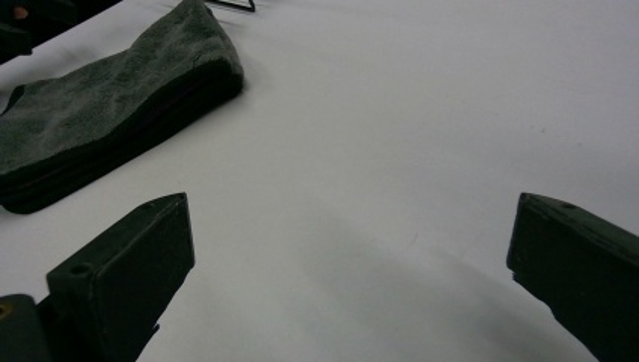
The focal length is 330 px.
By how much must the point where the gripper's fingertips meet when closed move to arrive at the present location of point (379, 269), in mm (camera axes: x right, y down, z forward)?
(16, 29, 20)

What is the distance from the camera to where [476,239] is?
0.130m

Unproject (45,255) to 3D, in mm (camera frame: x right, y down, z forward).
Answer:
(-161, 44, 192)

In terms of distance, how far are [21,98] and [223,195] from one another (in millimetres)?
247

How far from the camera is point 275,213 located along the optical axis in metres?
0.165

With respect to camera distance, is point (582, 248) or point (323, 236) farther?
point (323, 236)

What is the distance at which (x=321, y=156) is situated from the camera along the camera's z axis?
0.182m

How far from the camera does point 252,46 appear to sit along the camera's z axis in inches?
11.50

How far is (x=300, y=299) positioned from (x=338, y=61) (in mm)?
174

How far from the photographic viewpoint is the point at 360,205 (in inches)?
6.09

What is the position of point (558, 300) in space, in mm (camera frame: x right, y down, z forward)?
(53, 26, 71)

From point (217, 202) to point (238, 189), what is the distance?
0.045ft

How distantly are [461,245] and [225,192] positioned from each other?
0.124 m

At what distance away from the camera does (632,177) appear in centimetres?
12.8

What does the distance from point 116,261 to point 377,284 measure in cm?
9.5

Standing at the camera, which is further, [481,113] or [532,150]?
[481,113]

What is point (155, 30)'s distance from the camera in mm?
300

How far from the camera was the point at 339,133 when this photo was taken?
0.623ft

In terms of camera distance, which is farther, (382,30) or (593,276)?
(382,30)

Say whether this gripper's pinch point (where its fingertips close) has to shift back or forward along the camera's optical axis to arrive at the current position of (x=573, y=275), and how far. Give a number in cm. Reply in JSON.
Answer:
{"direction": "back", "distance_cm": 4.5}

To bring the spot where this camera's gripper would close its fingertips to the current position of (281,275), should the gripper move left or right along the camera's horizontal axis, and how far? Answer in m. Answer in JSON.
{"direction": "left", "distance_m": 0.025}

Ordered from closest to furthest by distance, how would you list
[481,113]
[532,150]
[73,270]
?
[73,270], [532,150], [481,113]

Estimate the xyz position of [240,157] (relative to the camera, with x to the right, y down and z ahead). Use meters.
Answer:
(-0.048, -0.014, 0.200)

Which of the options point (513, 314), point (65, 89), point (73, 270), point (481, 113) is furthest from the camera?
point (65, 89)

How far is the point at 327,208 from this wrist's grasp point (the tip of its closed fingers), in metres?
0.047

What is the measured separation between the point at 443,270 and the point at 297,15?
27.1 centimetres

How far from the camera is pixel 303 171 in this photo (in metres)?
0.179
